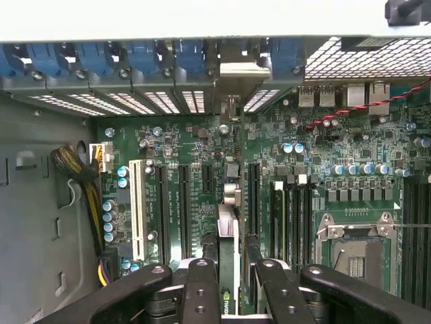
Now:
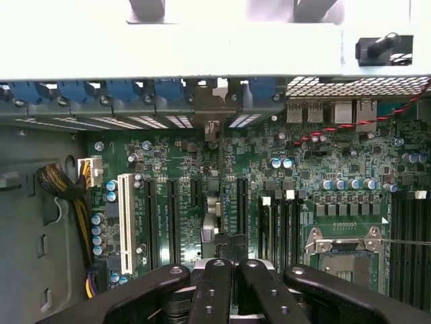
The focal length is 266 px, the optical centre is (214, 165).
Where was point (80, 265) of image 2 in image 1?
[91, 252]
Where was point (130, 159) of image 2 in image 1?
[141, 145]
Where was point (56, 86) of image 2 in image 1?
[75, 59]
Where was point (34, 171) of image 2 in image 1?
[47, 153]
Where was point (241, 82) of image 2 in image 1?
[260, 55]
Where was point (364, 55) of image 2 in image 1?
[394, 14]
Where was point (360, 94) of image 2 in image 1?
[373, 76]
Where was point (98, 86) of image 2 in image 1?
[117, 59]
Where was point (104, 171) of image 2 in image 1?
[115, 157]
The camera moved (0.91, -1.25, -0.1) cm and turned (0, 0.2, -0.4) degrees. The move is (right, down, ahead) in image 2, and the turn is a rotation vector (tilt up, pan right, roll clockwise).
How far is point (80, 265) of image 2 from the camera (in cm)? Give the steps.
Match in image 1: (91, 252)
Lens distortion: small
Without the rotation = (91, 252) rotated by (0, -0.2, 0.4) degrees = (89, 251)
Disparity in y = 251 − 265 = -14 px
Pixels from centre = 251 − 165 = 86 px
Depth = (focal length × move down − pixels from centre × move ahead) ÷ disparity = (266 × (-1.25) − 86 × (-0.1)) ÷ (-14) = (-332.5 − (-8.6)) ÷ (-14) = -323.9 ÷ (-14) = 23.1 cm
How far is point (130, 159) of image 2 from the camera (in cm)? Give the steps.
Match in image 1: (141, 145)
Lens distortion: small
Without the rotation = (141, 145) rotated by (0, -0.2, 0.4) degrees = (140, 144)
Disparity in y = 144 − 159 = -15 px
Pixels from centre = 144 − 165 = -21 px
Depth = (focal length × move down − pixels from centre × move ahead) ÷ disparity = (266 × (-1.25) − (-21) × (-0.1)) ÷ (-15) = (-332.5 − 2.1) ÷ (-15) = -334.6 ÷ (-15) = 22.3 cm
